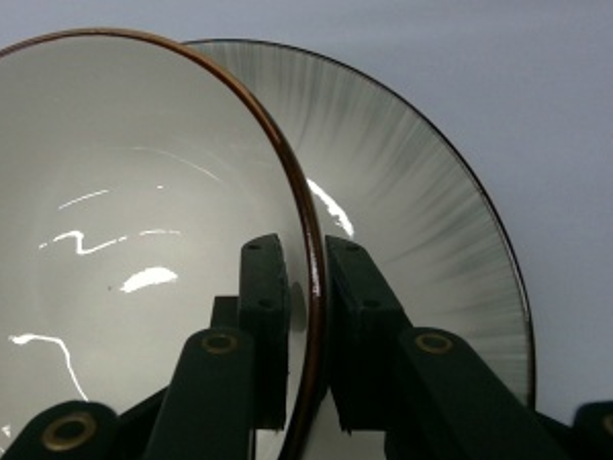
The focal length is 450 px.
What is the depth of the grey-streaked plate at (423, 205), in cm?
12.4
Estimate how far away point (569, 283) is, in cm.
11.9
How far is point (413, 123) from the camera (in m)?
0.118
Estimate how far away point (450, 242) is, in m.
0.116
